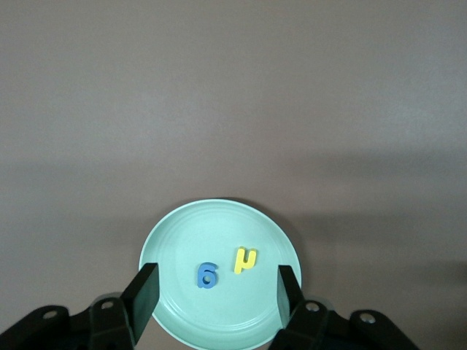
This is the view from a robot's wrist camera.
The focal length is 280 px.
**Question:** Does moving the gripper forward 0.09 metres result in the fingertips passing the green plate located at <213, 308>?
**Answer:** no

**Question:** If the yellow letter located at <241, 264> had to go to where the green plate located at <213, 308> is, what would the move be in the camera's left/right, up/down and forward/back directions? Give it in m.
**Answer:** left: 0.036 metres, then down: 0.064 metres, then forward: 0.020 metres

